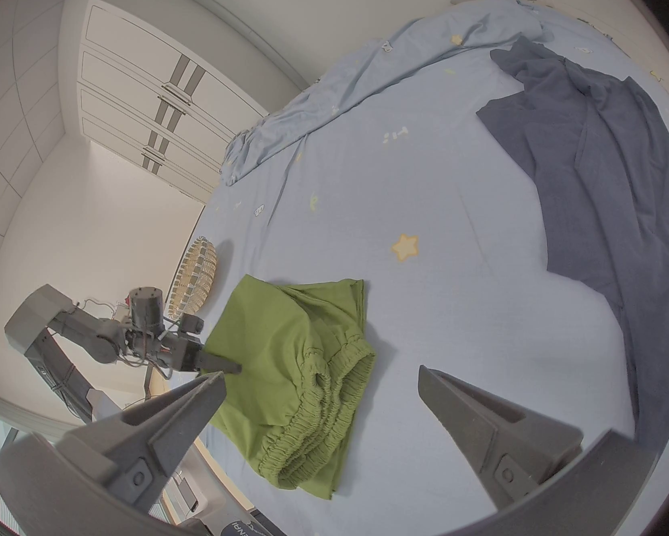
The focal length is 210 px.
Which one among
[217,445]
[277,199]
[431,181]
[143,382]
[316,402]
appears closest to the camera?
[316,402]

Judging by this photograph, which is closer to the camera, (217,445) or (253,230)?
(217,445)

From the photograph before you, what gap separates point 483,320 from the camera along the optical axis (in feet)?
0.554

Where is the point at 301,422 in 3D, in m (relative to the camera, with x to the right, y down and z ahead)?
(-0.032, 0.166, 0.190)

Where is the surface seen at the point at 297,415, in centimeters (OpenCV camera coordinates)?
(-3.8, 16.4, 19.8)

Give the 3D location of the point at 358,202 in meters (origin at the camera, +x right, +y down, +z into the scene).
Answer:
(0.040, -0.105, 0.328)

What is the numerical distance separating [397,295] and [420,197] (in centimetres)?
13.6

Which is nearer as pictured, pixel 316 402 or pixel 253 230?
pixel 316 402

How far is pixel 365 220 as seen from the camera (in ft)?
1.001

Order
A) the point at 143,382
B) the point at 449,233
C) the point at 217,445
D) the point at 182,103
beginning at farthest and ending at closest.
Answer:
1. the point at 143,382
2. the point at 182,103
3. the point at 217,445
4. the point at 449,233

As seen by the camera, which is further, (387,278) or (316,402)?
(387,278)

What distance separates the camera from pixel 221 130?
118.0cm

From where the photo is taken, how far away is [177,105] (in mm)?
947

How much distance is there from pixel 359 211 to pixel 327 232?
0.209ft

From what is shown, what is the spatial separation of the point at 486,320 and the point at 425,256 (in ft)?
0.312

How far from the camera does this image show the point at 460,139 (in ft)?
0.835

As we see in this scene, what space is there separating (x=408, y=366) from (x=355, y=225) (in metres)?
0.208

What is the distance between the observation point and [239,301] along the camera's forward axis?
32.0cm

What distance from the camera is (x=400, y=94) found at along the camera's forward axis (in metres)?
0.388

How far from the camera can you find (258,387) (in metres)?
0.249

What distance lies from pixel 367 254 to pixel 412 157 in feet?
0.576

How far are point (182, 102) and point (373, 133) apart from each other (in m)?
1.462

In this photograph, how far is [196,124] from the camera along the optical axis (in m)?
1.114
